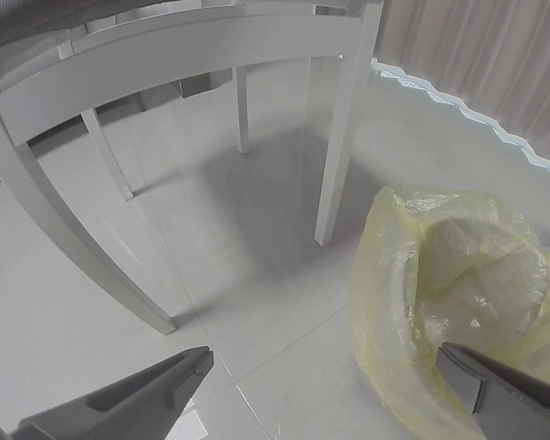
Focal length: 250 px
Going by depth from the camera, is the spot at (408, 375) the nearer one relative to the spot at (124, 125)? (yes/no)
yes
How far away from the viewer does the spot at (398, 395) sit?
13.1 cm
From this vantage point, how far off is the spot at (443, 140)?
78.7 cm
What's the depth to the spot at (490, 78)?
81.5 cm
What depth would a depth sensor at the camera report for the spot at (225, 187)?
61.3 cm
distance from camera to the spot at (272, 140)?
75.0 cm
